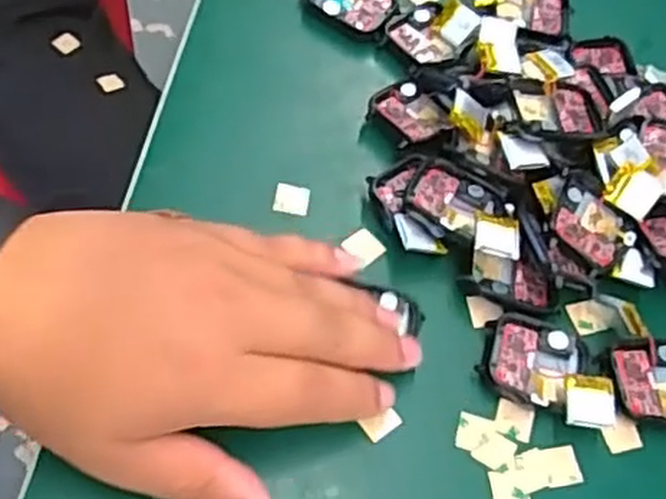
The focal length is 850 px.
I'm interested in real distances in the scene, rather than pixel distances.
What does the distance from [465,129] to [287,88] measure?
98 mm

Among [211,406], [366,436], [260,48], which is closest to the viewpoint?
[211,406]

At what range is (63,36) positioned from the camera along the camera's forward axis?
638 mm

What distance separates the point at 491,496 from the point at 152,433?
13.9 centimetres

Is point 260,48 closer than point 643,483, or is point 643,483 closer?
point 643,483

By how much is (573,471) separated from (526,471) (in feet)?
0.066

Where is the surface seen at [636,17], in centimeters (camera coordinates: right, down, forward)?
(18.0, -13.8, 50.8)

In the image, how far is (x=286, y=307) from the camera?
1.001 ft

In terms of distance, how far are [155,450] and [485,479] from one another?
135 mm

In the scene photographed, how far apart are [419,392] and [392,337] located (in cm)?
3.1

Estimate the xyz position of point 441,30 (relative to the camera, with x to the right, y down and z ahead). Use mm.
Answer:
(58, -117, 455)

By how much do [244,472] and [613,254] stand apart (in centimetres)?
19.5

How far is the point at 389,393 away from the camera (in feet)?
1.110

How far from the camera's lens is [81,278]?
280 millimetres

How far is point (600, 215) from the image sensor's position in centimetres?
39.7

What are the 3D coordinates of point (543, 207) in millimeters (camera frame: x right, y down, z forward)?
(95, -19, 385)

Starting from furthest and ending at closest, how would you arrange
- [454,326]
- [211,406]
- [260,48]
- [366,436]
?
1. [260,48]
2. [454,326]
3. [366,436]
4. [211,406]

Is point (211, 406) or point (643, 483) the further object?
point (643, 483)

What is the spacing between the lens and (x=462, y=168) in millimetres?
396

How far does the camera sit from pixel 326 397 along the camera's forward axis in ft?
1.021

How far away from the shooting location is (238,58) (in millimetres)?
436

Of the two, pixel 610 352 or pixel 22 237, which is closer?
pixel 22 237

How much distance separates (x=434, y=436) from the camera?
348 millimetres
